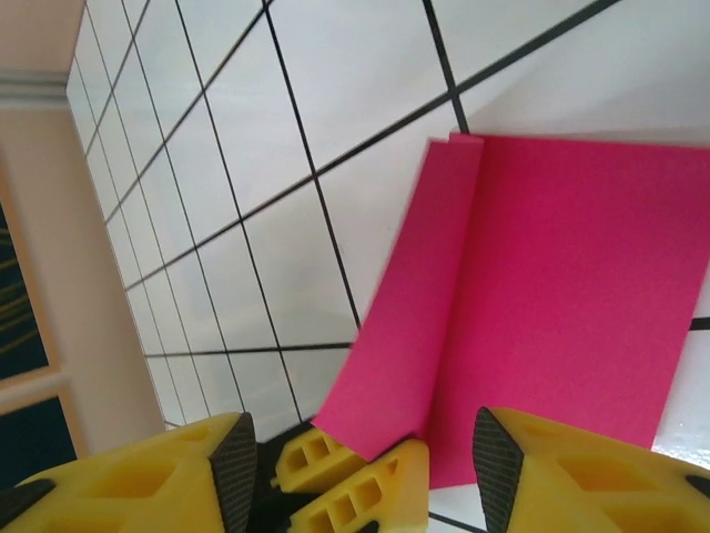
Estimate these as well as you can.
to point at the paper located at (582, 241) how must the gripper move in left right and up down
Use inches.

Right 3.0 inches, then up 0.6 inches

What's the along-axis gap between the gripper tips and the paper located at (582, 241) (inches)?

2.8 inches

